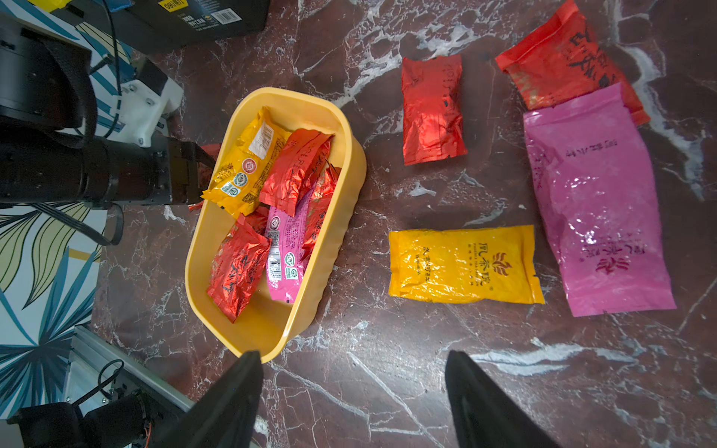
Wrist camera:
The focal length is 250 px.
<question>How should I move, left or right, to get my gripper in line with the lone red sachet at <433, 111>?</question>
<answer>For the lone red sachet at <433, 111>, it's right.</answer>
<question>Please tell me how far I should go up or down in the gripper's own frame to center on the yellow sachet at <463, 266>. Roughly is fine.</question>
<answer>Move the gripper 3 cm down.</answer>
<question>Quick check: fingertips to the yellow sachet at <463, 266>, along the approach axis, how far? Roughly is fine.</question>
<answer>Around 10 cm forward.</answer>
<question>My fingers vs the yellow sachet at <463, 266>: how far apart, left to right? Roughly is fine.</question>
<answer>9 cm to the right, approximately.</answer>
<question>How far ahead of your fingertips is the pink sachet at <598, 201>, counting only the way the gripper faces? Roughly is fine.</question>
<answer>Approx. 9 cm.</answer>
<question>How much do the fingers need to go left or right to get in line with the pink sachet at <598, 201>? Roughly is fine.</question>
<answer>Just about 16 cm to the right.</answer>
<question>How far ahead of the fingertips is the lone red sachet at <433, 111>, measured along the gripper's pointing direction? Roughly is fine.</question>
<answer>Something like 17 cm.</answer>
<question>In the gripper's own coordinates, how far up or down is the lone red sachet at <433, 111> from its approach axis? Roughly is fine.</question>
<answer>Shift 7 cm up.</answer>
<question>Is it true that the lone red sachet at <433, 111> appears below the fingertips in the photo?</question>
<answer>No.</answer>
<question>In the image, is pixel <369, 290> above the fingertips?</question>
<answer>Yes.</answer>
